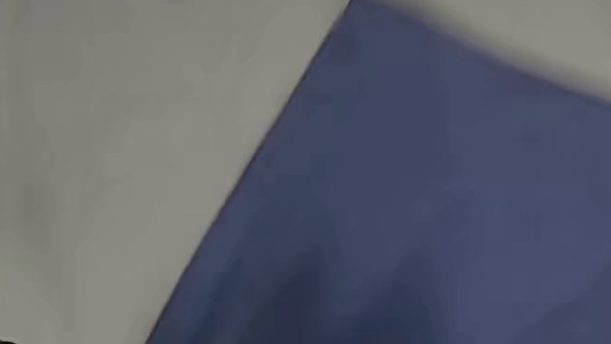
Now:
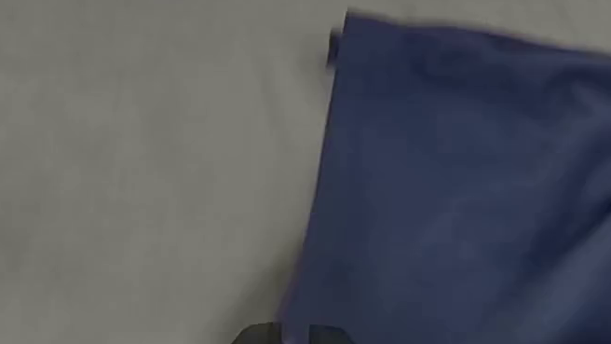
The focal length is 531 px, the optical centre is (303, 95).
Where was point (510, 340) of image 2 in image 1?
[401, 126]
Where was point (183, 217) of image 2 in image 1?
[194, 41]
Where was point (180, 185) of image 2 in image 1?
[193, 24]
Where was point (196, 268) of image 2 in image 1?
[201, 68]
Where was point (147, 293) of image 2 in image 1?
[168, 79]
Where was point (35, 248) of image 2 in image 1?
[92, 52]
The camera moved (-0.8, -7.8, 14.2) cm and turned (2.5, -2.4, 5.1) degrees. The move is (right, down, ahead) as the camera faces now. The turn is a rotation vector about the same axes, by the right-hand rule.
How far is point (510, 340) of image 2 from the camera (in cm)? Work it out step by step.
Same point in image 1: (401, 126)
Lens distortion: too large to triangulate
Depth by eye ~ 20.5 cm
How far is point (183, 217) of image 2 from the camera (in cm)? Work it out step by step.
Same point in image 1: (194, 41)
Lens distortion: small
Corrected for the turn = (194, 41) rotated by (-2.5, 2.4, -5.1) degrees = (214, 73)
Shift in y = 73 - 217 = -144 px
Pixels from centre = 73 - 95 = -22 px
Depth = (focal length * move down - pixels from centre * move ahead) / shift = (531 * (-7.8) - (-22) * 14.2) / (-144) = (-4141.8 - (-312.4)) / (-144) = -3829.4 / (-144) = 26.6 cm
